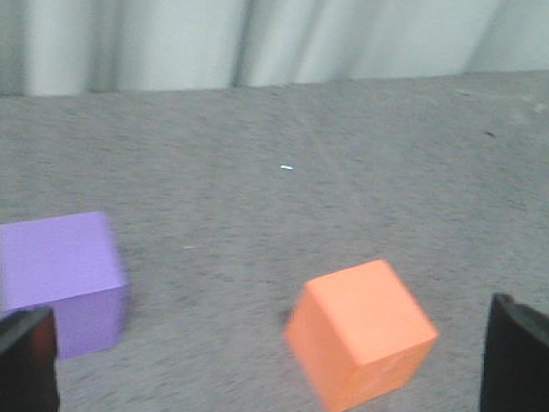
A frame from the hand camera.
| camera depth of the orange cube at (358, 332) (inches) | 13.9 |
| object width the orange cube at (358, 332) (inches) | 3.3 |
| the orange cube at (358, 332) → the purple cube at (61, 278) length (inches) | 6.6 |
